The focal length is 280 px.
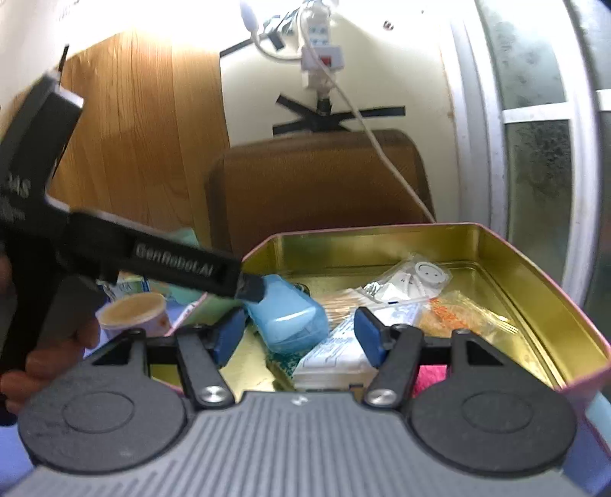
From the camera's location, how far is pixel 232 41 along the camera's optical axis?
0.408m

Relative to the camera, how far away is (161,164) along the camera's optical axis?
1.544ft

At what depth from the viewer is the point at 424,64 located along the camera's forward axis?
1.397 feet

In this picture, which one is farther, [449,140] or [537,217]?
[449,140]

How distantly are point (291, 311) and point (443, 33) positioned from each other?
56.2 centimetres

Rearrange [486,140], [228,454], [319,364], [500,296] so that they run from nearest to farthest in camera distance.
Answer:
[228,454] < [319,364] < [500,296] < [486,140]

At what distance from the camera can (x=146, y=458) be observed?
34 mm

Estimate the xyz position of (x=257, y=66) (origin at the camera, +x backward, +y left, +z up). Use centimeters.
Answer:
(-42.6, 6.9, 31.0)

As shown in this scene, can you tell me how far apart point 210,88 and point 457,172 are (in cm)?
48.6

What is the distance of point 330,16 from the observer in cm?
40.1

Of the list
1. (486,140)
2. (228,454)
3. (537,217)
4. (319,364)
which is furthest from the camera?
(486,140)

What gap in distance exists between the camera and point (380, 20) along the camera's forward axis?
1.317 feet

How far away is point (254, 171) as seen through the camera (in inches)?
17.83

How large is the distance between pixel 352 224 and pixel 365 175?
8.2 cm

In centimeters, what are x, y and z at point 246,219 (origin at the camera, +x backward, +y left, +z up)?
(-46.7, 8.3, 4.1)

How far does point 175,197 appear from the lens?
490 millimetres

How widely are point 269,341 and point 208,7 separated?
573mm

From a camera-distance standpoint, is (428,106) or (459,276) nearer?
(459,276)

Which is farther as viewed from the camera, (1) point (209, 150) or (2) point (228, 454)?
(1) point (209, 150)

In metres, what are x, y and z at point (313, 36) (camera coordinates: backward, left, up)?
(-0.373, -0.027, 0.335)

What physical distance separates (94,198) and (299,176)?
17.15 inches

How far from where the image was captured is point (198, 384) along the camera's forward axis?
60 mm

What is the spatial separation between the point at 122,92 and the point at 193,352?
57.3cm
